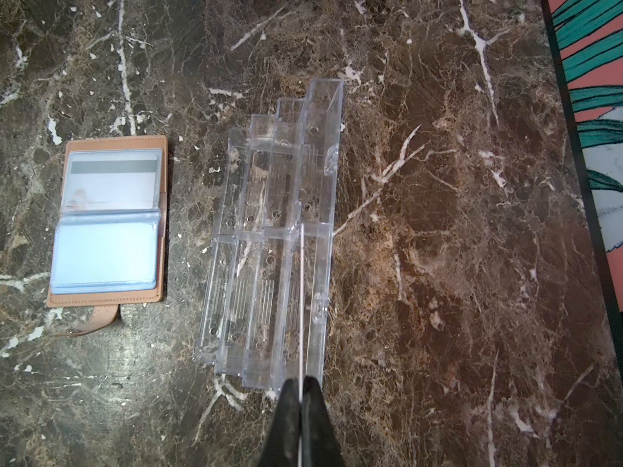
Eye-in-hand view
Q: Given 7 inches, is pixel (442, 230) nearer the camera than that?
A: no
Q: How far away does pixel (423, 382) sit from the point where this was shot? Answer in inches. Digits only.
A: 9.5
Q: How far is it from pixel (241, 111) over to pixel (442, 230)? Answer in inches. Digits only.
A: 9.7
